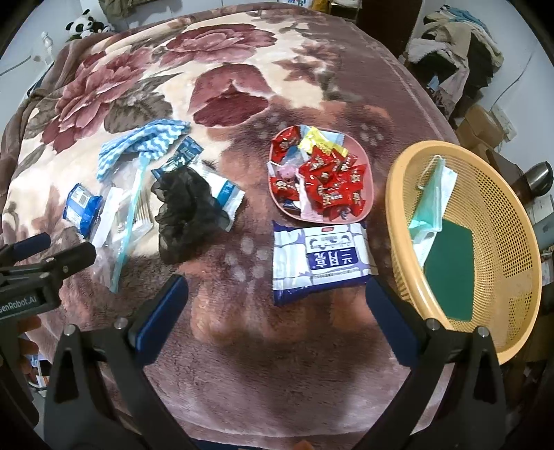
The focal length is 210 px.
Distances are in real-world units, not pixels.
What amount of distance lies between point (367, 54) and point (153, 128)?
628mm

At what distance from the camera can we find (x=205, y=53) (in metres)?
0.462

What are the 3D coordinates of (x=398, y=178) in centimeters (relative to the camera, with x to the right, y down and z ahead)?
(11.9, -4.0, 17.6)

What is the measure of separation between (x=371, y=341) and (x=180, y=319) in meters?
0.211

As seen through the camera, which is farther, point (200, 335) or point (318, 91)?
point (318, 91)

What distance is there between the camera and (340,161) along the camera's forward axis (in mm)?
276

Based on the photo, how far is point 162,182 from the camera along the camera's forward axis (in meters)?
0.224

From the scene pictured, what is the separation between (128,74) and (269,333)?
2.764 feet

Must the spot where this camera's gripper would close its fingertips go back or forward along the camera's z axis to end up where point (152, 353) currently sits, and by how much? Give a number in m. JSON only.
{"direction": "back", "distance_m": 0.066}

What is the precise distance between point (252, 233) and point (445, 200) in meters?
0.273

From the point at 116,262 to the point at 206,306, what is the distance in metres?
0.142

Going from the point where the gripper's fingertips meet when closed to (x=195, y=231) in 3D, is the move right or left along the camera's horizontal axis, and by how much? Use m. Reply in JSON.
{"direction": "left", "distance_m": 0.081}

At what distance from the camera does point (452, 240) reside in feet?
0.750

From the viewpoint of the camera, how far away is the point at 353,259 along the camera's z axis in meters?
0.228

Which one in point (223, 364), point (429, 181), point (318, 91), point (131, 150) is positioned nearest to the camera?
point (223, 364)

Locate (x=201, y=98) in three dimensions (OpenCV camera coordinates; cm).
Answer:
(-14.6, -24.6, 36.0)

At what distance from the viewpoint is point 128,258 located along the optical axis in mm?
236

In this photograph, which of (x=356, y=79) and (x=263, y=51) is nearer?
(x=356, y=79)

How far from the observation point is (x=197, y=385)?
0.550 ft

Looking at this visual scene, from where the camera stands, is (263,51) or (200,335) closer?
(200,335)

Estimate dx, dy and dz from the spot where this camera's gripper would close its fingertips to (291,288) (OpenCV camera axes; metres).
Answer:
(0.018, 0.036, 0.089)

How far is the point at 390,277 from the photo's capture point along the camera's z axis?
23.2 centimetres

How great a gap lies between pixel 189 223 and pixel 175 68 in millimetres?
516

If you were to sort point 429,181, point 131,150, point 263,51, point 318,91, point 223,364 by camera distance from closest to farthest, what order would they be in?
point 223,364, point 429,181, point 131,150, point 318,91, point 263,51

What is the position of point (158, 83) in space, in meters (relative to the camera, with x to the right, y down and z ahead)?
(-0.286, -0.339, 0.387)

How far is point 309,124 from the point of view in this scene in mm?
310

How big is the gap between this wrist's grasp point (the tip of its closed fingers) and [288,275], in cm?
9.7
